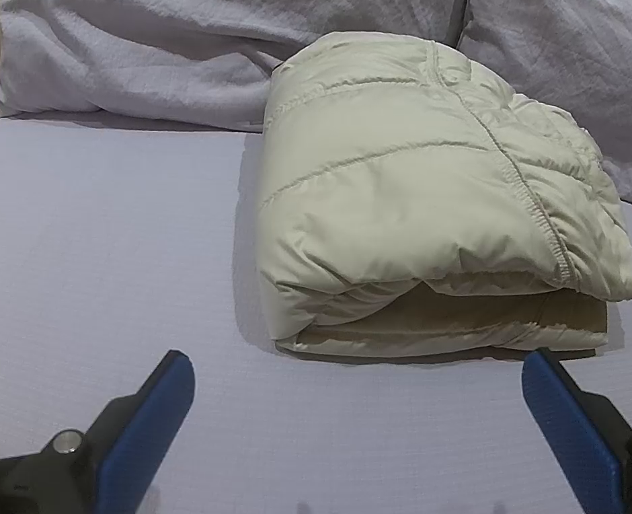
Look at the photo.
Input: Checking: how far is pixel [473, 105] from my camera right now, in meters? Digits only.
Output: 0.289
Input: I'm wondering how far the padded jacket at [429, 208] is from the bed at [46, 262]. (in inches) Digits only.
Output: 11.5
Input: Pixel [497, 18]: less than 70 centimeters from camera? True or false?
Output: true
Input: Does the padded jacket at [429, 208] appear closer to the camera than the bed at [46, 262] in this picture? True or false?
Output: true
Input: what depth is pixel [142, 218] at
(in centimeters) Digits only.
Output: 33.4
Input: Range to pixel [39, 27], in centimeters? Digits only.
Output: 36.7
